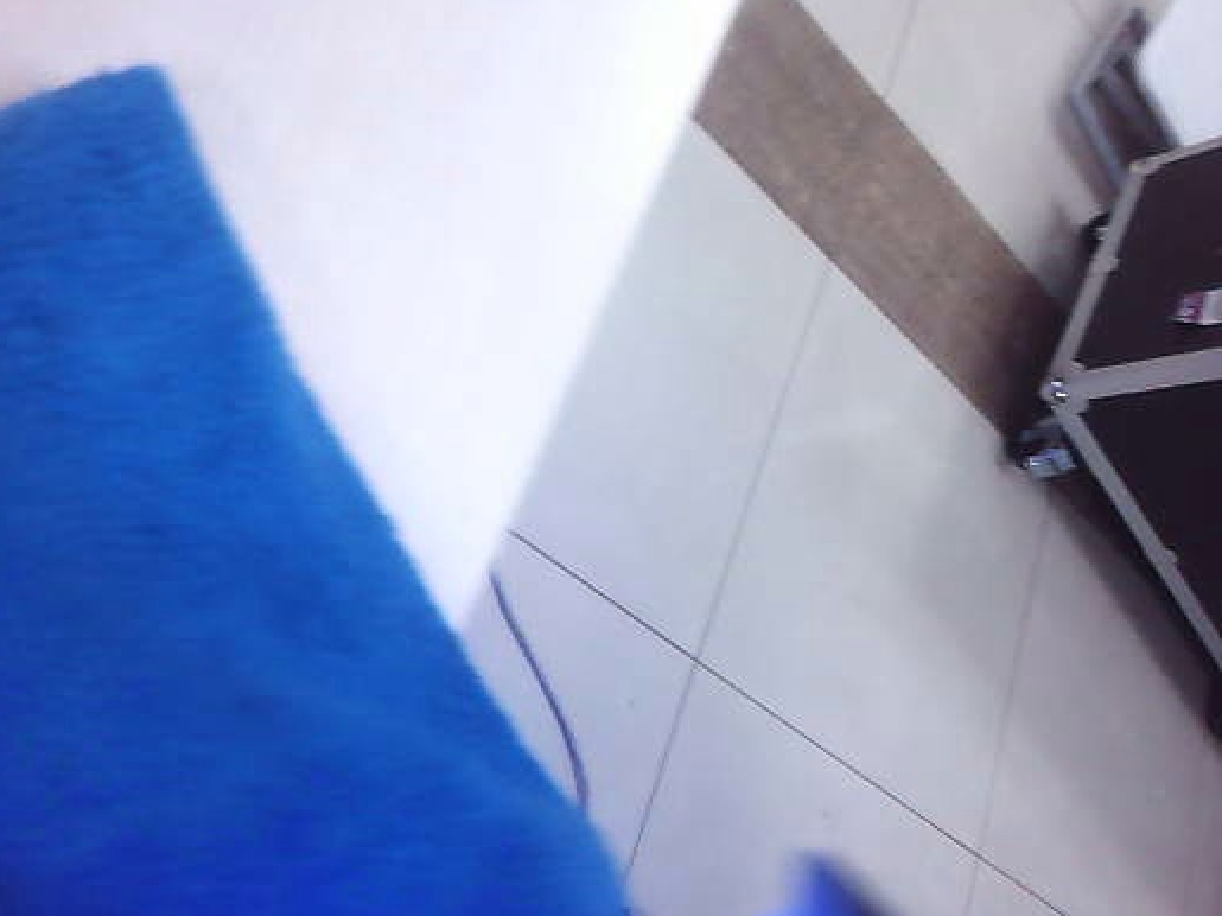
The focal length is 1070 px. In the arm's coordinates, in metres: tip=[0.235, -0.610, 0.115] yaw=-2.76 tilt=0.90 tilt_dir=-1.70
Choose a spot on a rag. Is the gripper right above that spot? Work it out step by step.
Rag: pixel (62, 620)
Spot straight below the gripper: (175, 804)
Offset right in the image ≈ -0.017 m
Offset up in the image ≈ 0.023 m
Image right, in the arm's axes = (cos(yaw), sin(yaw)) = (cos(-2.76), sin(-2.76)) = (-0.928, -0.372)
Image up, in the arm's axes = (-sin(yaw), cos(yaw)) = (0.372, -0.928)
Move = offset right × image right + offset up × image up = -0.017 × (-0.928, -0.372) + 0.023 × (0.372, -0.928) = (0.024, -0.015) m
New position = tip + move = (0.235, -0.610) + (0.024, -0.015) = (0.259, -0.625) m
Distance to move = √(0.024² + (-0.015)²) = 0.028 m
Lined up (within 0.02 m)? 0.028 ≥ 0.02, so no
